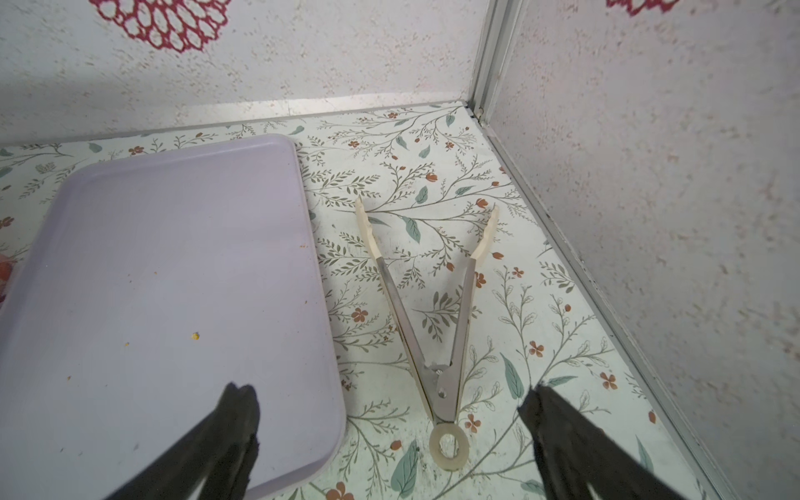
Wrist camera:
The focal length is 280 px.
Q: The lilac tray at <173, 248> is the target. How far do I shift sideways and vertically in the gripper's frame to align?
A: Left by 23.5 cm, then down by 5.1 cm
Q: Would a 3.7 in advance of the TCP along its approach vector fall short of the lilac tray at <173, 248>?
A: Yes
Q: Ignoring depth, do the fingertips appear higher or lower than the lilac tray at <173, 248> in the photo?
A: Lower
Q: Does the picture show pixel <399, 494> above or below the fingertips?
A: Below
